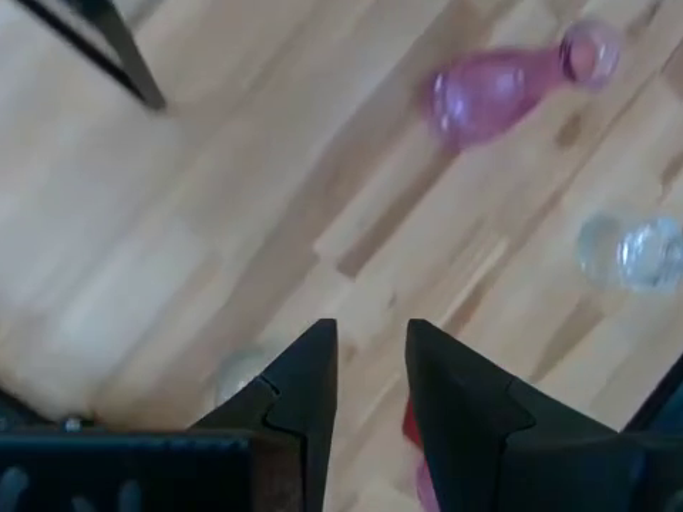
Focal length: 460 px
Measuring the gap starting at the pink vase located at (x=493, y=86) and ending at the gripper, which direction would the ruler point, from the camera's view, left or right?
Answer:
Left.
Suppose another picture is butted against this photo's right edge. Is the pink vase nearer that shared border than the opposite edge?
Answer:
Yes.
